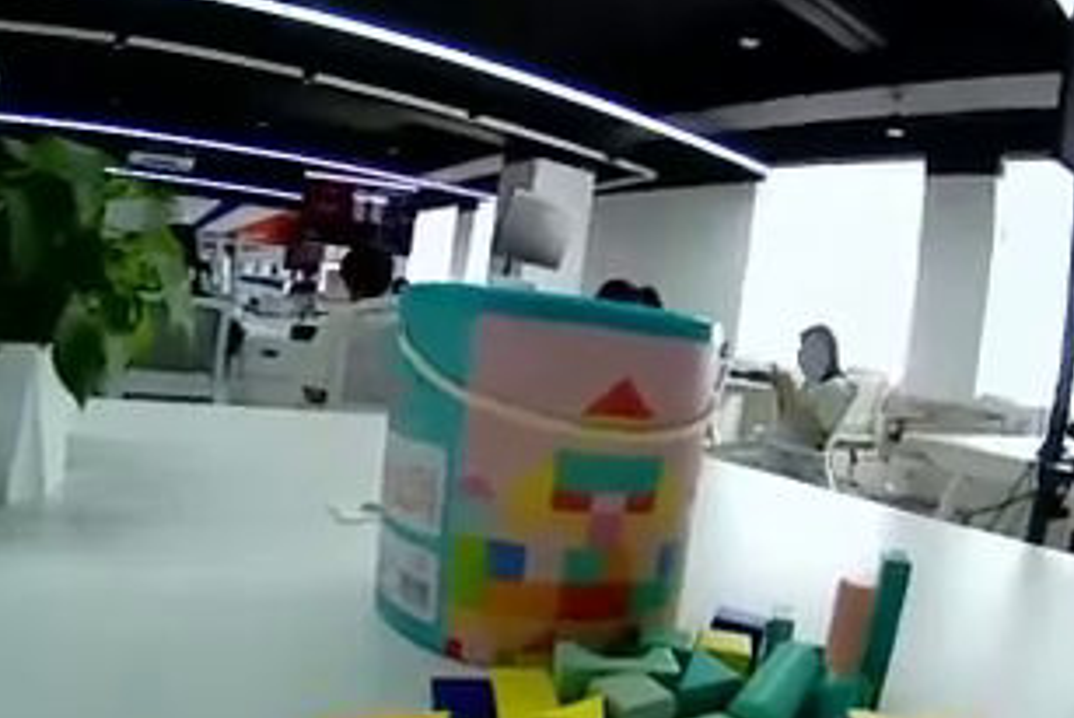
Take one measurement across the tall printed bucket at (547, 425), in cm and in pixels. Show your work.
Physical size ≈ 17.2 cm
Edges: (387, 464), (693, 496)
Apparent size = sqrt((693 - 387)^2 + (496 - 464)^2) = 308 px
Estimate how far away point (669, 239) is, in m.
6.571
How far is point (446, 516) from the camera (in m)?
0.376
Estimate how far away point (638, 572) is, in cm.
39.5
